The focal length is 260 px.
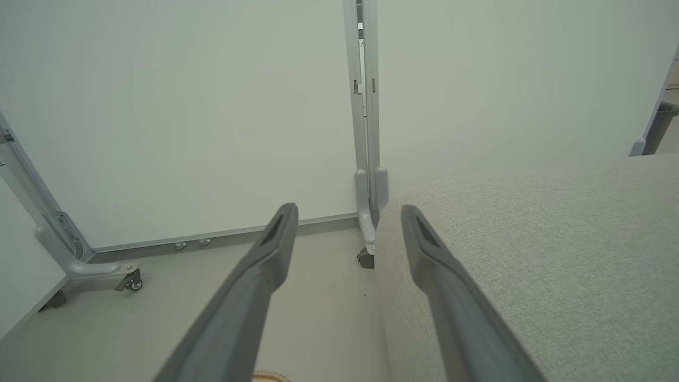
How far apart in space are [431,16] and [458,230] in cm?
58.7

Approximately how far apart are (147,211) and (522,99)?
1206 millimetres

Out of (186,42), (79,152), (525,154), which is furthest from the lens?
(525,154)

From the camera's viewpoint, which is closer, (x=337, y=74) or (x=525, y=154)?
(x=337, y=74)

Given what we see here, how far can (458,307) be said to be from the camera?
0.067 m

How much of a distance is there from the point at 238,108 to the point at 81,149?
0.471m

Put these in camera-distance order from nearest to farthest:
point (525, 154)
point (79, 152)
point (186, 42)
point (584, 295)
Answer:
point (584, 295) < point (186, 42) < point (79, 152) < point (525, 154)

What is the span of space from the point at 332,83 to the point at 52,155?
2.710ft

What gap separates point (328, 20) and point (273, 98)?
238mm

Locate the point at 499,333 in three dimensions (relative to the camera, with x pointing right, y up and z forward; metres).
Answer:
(0.037, -0.033, 0.059)

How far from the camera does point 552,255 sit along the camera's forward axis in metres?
0.268

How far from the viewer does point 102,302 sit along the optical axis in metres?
0.752

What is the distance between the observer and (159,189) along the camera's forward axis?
78.9 cm

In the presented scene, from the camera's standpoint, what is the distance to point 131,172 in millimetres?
757

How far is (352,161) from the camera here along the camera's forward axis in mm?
809

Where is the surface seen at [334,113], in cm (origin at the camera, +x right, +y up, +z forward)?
(-1.1, 22.0, 73.9)

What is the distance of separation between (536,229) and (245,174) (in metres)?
0.720

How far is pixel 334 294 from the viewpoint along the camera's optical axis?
69.4cm

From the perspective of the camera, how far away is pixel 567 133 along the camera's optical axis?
32.08 inches

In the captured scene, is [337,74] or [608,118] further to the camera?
[608,118]

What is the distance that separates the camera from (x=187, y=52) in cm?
63.6

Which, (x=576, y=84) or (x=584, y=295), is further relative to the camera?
(x=576, y=84)

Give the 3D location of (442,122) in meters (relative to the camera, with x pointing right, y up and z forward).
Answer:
(0.308, 0.202, 0.771)
